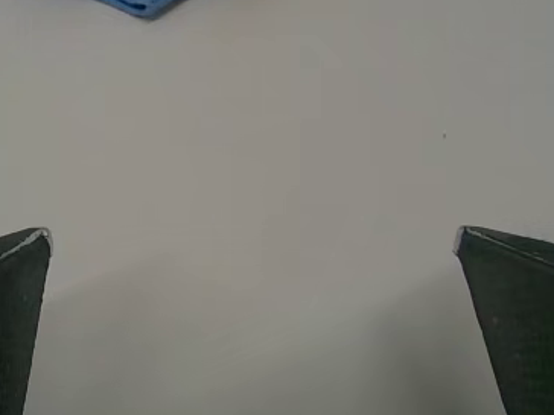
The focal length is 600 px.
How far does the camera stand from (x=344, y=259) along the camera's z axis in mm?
135

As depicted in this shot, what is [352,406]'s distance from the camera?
113 mm

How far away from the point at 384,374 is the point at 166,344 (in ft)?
0.137

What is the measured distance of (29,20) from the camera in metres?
0.192

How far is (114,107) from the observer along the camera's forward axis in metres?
0.165

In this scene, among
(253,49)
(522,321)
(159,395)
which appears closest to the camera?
(522,321)

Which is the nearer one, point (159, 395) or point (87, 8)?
point (159, 395)

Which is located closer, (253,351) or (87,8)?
(253,351)

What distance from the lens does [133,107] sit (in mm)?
166

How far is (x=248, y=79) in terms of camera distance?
6.97 inches

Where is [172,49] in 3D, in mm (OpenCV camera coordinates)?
(-33, -50, 185)

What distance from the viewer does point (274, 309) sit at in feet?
0.411

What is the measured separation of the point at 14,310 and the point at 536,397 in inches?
2.80

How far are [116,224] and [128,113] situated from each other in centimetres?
4.1

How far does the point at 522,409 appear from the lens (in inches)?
3.45

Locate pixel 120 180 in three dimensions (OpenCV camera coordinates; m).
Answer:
(-0.039, -0.007, 0.147)

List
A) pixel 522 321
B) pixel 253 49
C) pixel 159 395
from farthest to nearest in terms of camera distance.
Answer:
1. pixel 253 49
2. pixel 159 395
3. pixel 522 321

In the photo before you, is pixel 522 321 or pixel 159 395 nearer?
pixel 522 321

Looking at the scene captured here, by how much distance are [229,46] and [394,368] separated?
11.3 centimetres

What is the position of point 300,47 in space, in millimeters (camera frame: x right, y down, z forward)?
(7, -50, 189)

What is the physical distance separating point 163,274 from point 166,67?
7.6cm

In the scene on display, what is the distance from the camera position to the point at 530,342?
0.085 meters
